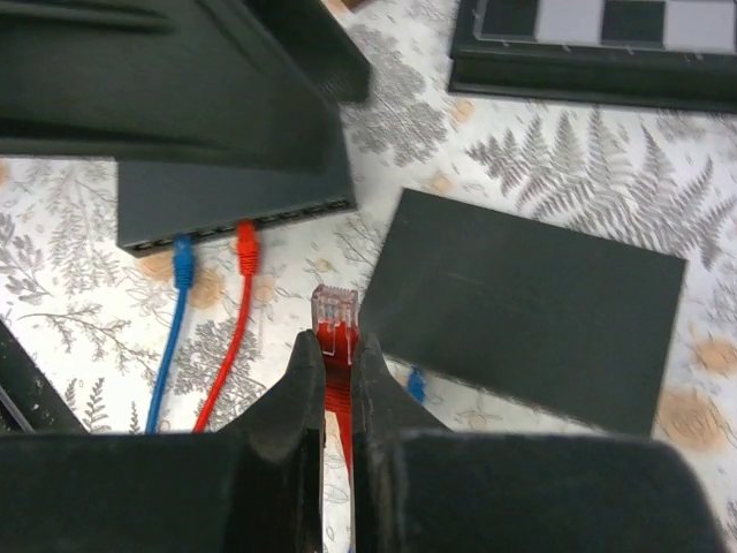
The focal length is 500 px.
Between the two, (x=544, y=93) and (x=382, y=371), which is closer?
(x=382, y=371)

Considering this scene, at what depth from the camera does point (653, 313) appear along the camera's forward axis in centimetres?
26.1

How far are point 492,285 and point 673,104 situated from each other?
17.2cm

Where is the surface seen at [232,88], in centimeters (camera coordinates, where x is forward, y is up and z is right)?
(8.7, 3.3, -2.4)

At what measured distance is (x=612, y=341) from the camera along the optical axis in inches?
10.20

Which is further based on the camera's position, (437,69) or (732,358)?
(437,69)

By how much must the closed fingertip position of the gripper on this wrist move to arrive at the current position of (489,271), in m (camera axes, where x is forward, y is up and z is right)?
(0.130, 0.023, 0.075)

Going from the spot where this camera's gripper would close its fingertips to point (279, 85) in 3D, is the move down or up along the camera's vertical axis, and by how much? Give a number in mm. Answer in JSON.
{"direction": "up", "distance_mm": 53}

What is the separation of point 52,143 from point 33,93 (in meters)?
0.01

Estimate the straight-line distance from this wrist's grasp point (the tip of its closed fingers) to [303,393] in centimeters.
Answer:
5.4

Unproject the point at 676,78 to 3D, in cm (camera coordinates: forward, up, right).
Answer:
(30.1, 11.6, 18.0)

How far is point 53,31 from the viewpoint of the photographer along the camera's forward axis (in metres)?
0.08

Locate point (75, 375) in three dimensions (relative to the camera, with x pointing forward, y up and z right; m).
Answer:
(0.315, -0.065, -0.193)

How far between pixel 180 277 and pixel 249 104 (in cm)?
24.7

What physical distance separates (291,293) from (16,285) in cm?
20.6

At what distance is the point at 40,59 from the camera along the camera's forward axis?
8.5 cm

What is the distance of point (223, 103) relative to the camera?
0.288ft

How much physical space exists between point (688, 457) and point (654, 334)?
67mm

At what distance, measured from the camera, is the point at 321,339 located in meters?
0.13

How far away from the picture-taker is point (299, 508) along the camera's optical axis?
51mm

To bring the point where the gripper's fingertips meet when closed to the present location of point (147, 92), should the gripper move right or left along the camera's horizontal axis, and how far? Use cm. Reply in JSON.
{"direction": "left", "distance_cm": 3.1}

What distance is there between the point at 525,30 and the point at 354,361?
0.909 feet

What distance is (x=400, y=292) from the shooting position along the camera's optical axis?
28.1 centimetres

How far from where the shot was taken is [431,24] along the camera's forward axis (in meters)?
0.37

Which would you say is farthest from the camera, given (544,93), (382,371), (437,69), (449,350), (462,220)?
(437,69)

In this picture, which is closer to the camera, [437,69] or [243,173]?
[243,173]

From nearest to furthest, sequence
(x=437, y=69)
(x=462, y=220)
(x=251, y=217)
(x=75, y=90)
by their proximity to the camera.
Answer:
(x=75, y=90), (x=462, y=220), (x=251, y=217), (x=437, y=69)
